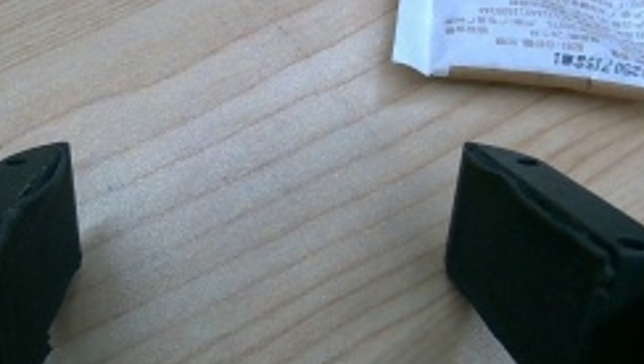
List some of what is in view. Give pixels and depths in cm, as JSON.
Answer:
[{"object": "sachet", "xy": [558, 11], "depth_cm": 13.1}]

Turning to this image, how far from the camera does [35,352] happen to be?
0.072 meters

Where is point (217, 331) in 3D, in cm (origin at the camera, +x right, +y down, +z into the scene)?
(-1.8, 2.6, 9.6)

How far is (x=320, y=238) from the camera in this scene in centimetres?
10.7

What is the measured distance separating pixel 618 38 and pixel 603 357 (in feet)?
0.281

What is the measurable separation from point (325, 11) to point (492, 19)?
35 mm

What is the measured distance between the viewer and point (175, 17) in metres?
0.126

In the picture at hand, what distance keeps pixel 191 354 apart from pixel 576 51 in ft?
0.317

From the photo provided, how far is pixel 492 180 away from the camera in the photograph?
0.083 meters

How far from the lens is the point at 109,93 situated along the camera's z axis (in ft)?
0.375

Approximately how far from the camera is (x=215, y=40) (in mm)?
124

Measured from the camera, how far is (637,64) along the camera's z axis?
0.126 meters

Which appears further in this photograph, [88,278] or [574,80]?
[574,80]

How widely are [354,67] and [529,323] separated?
68mm

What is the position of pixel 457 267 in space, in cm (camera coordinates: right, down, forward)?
(2.3, 1.5, 10.4)

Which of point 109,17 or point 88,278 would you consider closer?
point 88,278

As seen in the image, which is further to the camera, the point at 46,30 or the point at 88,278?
the point at 46,30

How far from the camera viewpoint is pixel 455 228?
0.094 m
